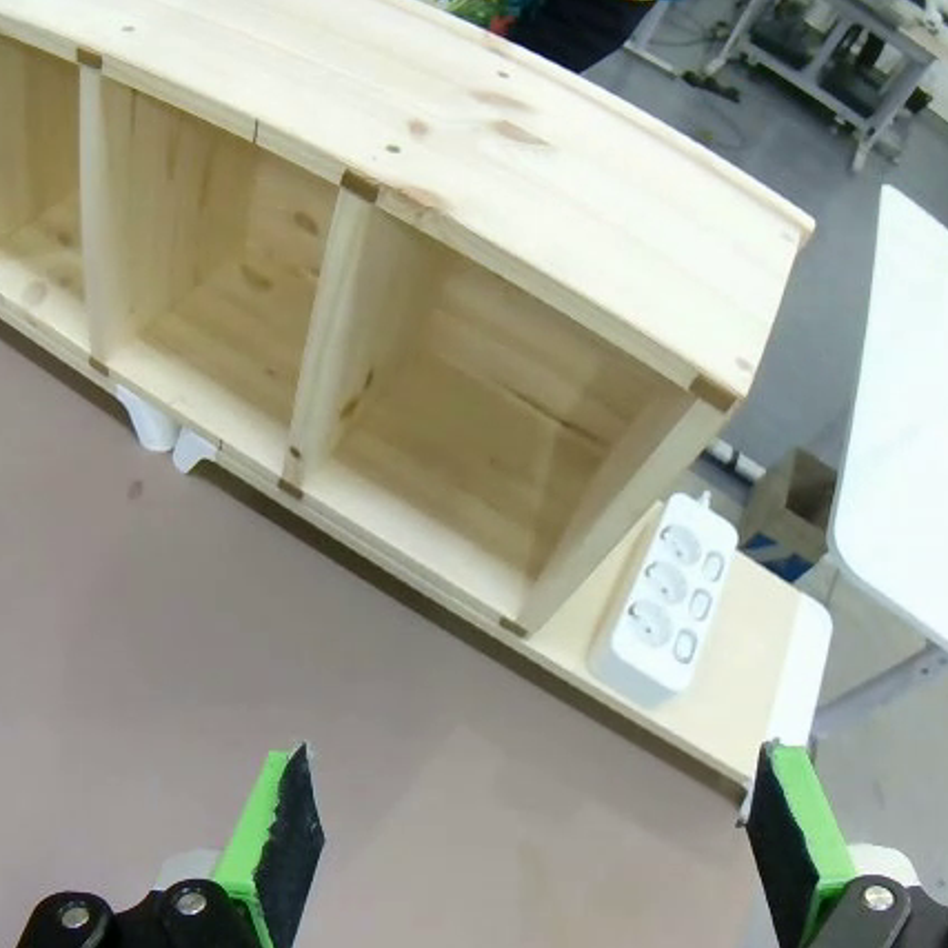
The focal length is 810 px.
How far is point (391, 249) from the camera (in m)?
0.433
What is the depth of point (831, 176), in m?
3.656
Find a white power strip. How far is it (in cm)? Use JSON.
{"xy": [647, 647], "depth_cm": 57.3}
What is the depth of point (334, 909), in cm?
49.6
